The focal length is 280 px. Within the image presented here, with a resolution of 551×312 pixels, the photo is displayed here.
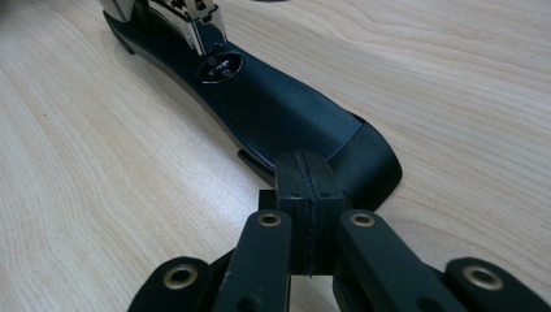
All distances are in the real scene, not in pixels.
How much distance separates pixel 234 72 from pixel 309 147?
2.59 inches

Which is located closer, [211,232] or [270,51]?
[211,232]

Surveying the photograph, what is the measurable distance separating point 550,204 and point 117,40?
27.7cm

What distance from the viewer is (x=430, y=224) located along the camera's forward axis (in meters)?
0.112

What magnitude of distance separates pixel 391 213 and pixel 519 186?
0.179ft

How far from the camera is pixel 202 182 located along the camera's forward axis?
0.446 feet

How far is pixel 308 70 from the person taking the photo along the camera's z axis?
172 mm

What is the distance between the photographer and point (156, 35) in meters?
0.174

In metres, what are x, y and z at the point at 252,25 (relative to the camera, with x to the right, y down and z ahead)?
(-0.017, -0.096, 0.208)

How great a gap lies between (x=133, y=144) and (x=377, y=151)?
127 millimetres

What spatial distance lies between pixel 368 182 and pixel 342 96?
6.0 cm

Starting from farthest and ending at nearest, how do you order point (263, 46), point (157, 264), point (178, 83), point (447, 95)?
point (263, 46) → point (178, 83) → point (447, 95) → point (157, 264)

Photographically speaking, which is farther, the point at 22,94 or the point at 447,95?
the point at 22,94

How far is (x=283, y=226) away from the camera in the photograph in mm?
64

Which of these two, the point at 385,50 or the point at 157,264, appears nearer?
the point at 157,264

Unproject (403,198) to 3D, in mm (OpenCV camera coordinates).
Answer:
(54, 18, 119)

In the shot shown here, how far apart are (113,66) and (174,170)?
112mm

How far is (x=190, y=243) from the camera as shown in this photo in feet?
0.392

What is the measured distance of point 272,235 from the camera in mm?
61

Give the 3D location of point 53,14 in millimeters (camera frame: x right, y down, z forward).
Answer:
(-203, -129, 258)

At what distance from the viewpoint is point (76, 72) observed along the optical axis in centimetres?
20.2

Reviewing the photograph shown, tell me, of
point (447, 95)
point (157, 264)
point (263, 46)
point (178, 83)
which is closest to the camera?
point (157, 264)

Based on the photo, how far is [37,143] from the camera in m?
0.165
